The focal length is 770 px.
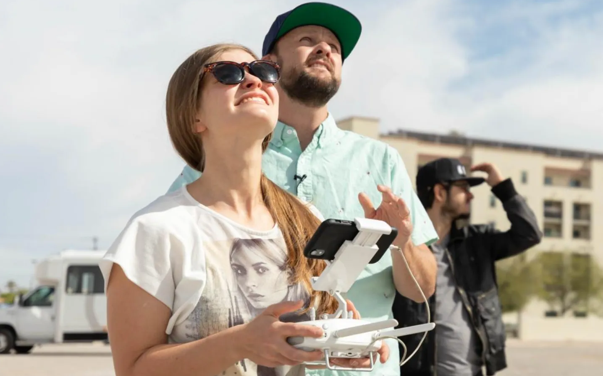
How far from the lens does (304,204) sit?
251 cm

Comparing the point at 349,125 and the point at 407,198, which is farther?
the point at 349,125

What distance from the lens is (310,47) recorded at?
3.32 m

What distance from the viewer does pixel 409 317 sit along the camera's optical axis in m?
4.85

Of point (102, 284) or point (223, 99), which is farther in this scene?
point (102, 284)

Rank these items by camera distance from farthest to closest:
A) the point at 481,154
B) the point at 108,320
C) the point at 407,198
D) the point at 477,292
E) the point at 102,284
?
the point at 481,154, the point at 102,284, the point at 477,292, the point at 407,198, the point at 108,320

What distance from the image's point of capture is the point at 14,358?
2040cm

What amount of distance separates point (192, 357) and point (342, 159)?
4.77ft

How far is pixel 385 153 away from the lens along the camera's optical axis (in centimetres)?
323

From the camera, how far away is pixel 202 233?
2111mm

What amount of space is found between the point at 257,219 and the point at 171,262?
34 cm

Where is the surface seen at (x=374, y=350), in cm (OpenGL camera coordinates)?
(17, -39, -181)

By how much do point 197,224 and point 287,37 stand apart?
151 cm

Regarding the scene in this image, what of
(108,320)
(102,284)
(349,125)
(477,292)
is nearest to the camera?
(108,320)

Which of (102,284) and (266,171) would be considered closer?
(266,171)

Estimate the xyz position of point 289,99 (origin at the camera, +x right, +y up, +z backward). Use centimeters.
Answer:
(-5, 39, -332)

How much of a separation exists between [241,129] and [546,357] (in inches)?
978

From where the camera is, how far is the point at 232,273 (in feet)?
6.84

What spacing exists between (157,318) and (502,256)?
445 cm

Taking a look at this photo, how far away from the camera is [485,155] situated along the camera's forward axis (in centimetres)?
7620

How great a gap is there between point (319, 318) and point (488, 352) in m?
3.48

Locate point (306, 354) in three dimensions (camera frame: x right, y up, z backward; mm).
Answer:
(12, -369, -1696)

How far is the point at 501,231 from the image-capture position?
6024mm
